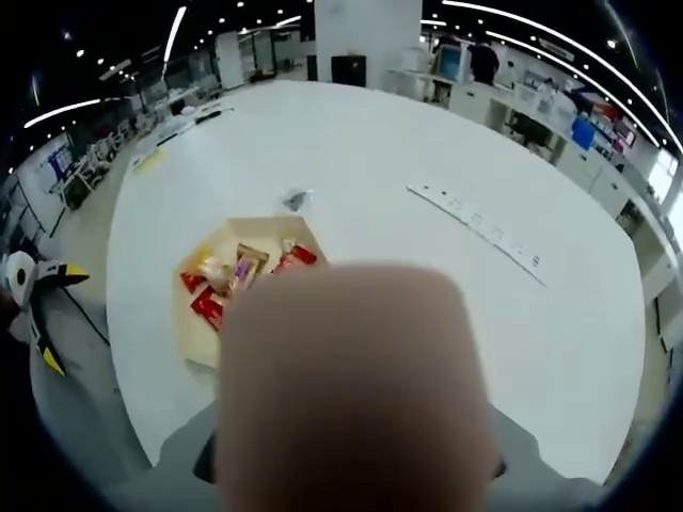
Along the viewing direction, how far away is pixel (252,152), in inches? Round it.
about 19 inches

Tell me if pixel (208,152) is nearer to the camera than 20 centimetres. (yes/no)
no

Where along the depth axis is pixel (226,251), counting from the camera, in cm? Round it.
about 28 centimetres

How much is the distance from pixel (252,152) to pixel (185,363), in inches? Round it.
about 19 inches

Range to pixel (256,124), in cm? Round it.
about 61 centimetres

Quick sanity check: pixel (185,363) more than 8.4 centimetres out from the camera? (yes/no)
yes

